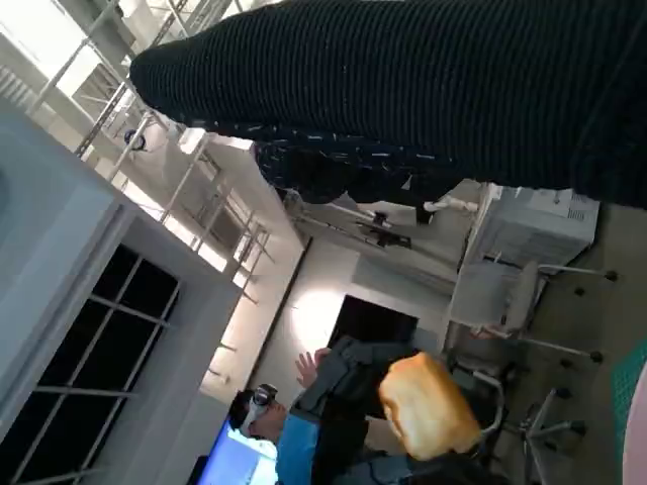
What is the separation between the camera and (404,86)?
0.219ft

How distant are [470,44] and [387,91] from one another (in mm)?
14

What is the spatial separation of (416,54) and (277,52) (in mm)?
25

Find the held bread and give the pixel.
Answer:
[427, 407]

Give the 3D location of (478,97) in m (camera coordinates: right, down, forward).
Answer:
(0.024, -0.022, 0.063)

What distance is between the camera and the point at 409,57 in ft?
0.215

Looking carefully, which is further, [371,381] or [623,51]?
[371,381]

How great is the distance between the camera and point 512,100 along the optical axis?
0.200 feet

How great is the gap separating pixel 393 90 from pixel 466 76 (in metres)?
0.012

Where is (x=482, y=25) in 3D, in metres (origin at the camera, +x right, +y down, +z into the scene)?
(0.024, -0.033, 0.062)

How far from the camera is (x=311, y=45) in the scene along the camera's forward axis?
0.071 meters

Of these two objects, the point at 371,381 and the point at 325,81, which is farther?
the point at 371,381

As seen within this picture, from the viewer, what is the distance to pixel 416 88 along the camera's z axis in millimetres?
66

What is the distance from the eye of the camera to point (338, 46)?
0.070m

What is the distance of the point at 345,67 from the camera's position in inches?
2.74

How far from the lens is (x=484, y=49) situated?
2.41 inches

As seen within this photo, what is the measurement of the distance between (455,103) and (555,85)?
1.4 cm

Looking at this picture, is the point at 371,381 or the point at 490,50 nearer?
the point at 490,50
